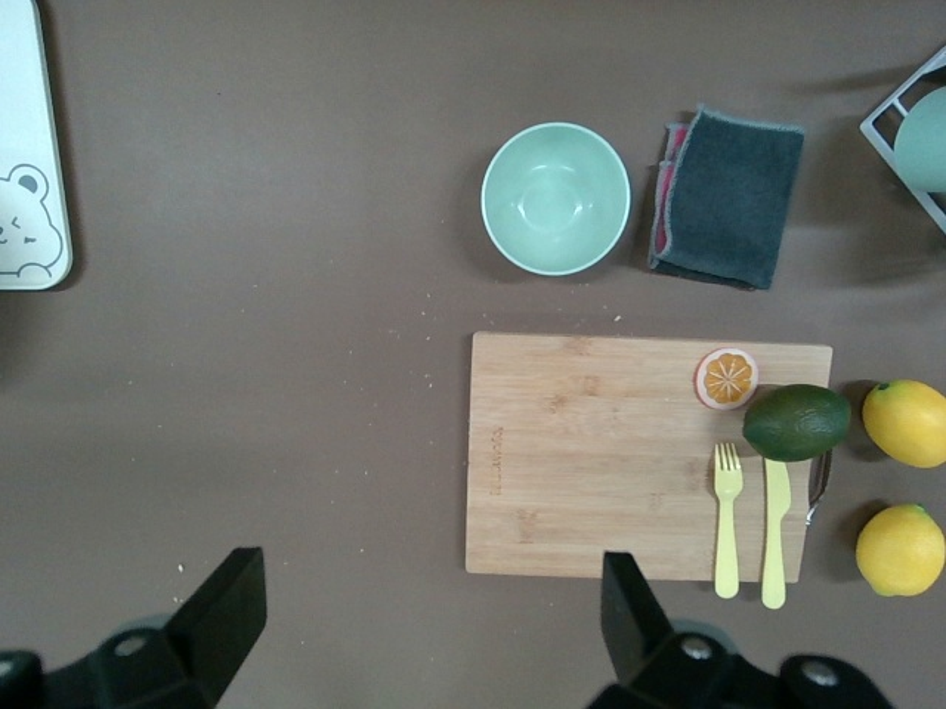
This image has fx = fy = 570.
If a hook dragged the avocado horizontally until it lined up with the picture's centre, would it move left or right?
Left.
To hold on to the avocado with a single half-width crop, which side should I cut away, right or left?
Left.
